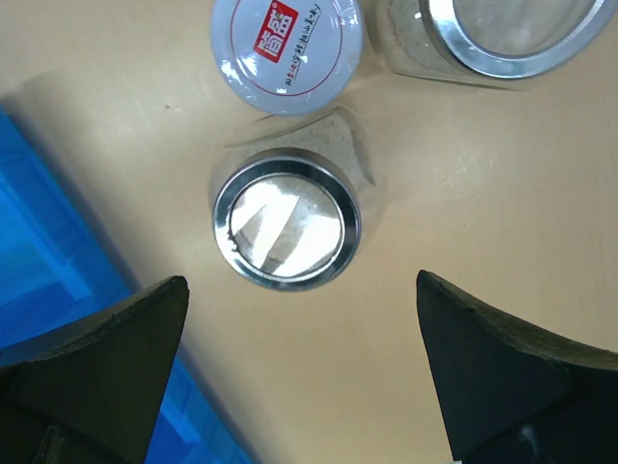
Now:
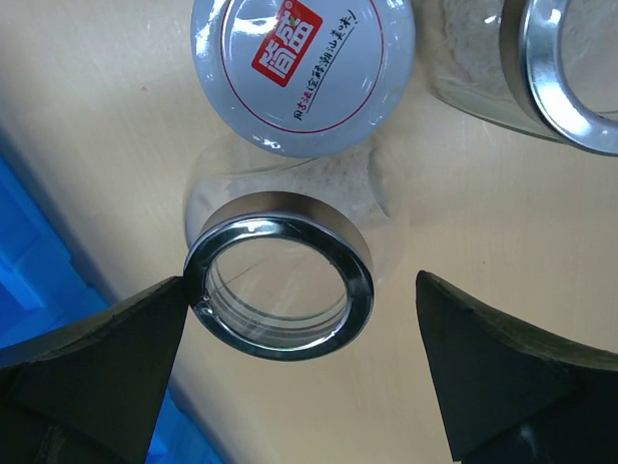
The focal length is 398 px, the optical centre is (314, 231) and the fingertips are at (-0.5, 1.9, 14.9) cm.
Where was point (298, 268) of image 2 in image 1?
[300, 205]
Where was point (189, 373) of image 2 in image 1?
[216, 369]
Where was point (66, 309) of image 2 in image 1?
[109, 298]
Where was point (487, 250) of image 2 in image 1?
[465, 214]
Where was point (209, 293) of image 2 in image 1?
[233, 232]
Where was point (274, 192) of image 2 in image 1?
[277, 148]
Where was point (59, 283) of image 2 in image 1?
[103, 276]
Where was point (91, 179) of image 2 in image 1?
[125, 189]
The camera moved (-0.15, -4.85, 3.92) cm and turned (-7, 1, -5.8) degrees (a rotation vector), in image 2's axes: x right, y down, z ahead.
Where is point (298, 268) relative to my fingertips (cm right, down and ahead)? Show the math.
Match in image 1: (300, 205)
Lens distortion: small
Corrected for the turn = (300, 205) rotated by (7, -1, 5.8) degrees = (298, 154)
Shift in y = 154 − 268 = -114 px
Pixels from centre = 154 − 231 = -77 px
Depth = (focal length × move down − pixels from centre × move ahead) / shift = (398 × (-4.85) − (-77) × 3.92) / (-114) = (-1930.3 − (-301.84)) / (-114) = -1628.46 / (-114) = 14.3 cm
Right of the camera = (x − centre x) × depth / focal length = (298 − 314) × 14.3 / 398 = -0.6 cm
Down from the camera = (y − centre y) × depth / focal length = (268 − 231) × 14.3 / 398 = 1.3 cm
Offset = (right, down, depth) − fingertips = (-0.6, 1.3, 14.3) − (-0.5, 1.9, 14.9) = (-0.1, -0.6, -0.6) cm
Between the fingers? yes
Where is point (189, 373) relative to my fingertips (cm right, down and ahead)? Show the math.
Match in image 1: (216, 369)
Lens distortion: small
Corrected for the turn = (216, 369) rotated by (7, -1, 5.8) degrees = (201, 307)
Shift in y = 307 − 373 = -66 px
Pixels from centre = 307 − 231 = 76 px
Depth = (focal length × move down − pixels from centre × move ahead) / shift = (398 × (-4.85) − 76 × 3.92) / (-66) = (-1930.3 − 297.92) / (-66) = -2228.22 / (-66) = 33.8 cm
Right of the camera ≈ -10.7 cm
Down from the camera ≈ 12.2 cm
Offset = (right, down, depth) − fingertips = (-10.7, 12.2, 33.8) − (-0.5, 1.9, 14.9) = (-10.2, 10.3, 18.9) cm
Between the fingers? no
